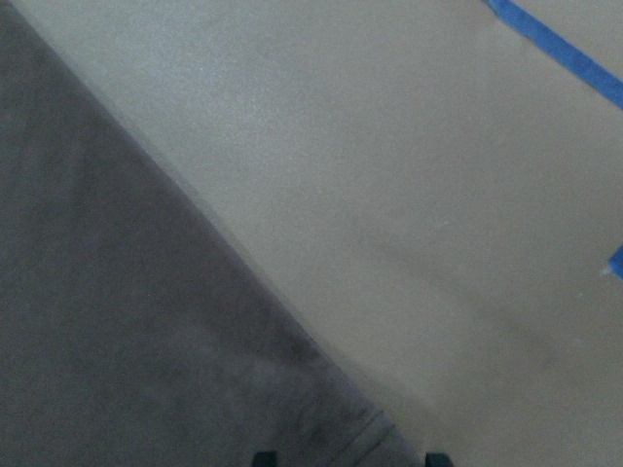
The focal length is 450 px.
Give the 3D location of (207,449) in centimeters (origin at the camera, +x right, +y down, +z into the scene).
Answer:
(-3.8, 8.0, 16.5)

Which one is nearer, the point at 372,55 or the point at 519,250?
the point at 519,250

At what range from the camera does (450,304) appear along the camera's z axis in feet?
0.556

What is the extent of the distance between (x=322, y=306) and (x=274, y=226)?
0.126 feet

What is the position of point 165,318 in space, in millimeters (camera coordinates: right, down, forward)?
(-58, 34, 178)

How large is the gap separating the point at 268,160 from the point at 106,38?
0.339ft

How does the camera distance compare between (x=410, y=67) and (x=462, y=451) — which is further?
(x=410, y=67)

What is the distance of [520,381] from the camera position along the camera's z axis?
0.161 meters

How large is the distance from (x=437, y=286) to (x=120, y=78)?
0.169 metres

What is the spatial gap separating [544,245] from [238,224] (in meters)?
0.120

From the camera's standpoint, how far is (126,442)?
0.168 m

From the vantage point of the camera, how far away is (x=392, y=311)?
17.1 cm

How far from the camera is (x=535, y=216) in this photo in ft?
0.571

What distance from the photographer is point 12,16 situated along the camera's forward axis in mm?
223

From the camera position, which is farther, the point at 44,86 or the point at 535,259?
the point at 44,86

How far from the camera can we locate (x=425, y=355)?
16.6 centimetres

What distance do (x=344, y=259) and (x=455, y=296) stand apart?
44mm

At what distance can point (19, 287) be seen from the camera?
0.187m

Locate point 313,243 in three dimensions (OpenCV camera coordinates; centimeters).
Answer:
(0.0, 0.5, 18.0)

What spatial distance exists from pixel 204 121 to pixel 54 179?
0.233 ft

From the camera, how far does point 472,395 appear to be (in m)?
0.161
